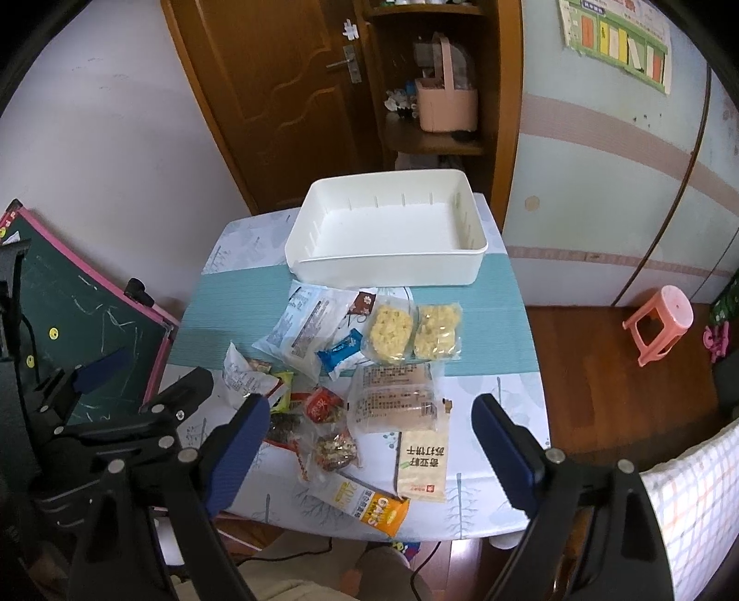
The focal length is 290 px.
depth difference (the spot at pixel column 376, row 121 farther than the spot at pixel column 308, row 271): 63.5 centimeters
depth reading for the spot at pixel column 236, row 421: 8.8 centimeters
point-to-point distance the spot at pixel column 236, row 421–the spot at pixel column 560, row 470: 10.8 centimeters
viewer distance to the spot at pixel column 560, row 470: 6.1 centimeters
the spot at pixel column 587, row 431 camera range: 79.9 centimeters
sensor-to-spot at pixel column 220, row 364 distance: 43.3 centimeters
